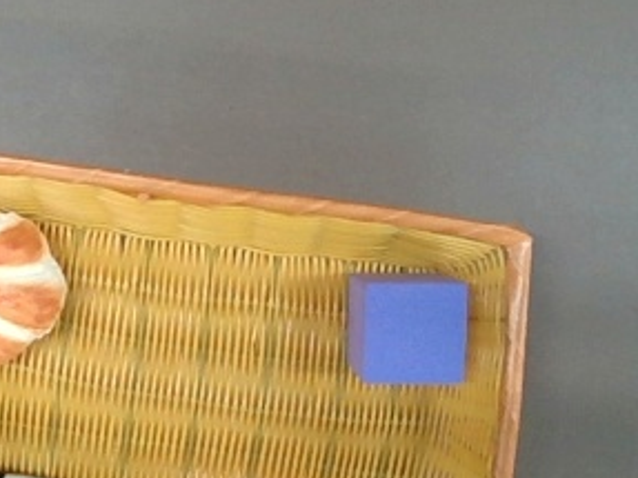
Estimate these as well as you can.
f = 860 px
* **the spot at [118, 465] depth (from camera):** 56.0cm
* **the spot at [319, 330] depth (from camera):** 57.4cm
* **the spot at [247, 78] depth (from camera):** 56.6cm
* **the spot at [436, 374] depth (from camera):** 52.0cm
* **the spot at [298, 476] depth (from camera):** 57.5cm
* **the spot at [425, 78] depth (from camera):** 58.2cm
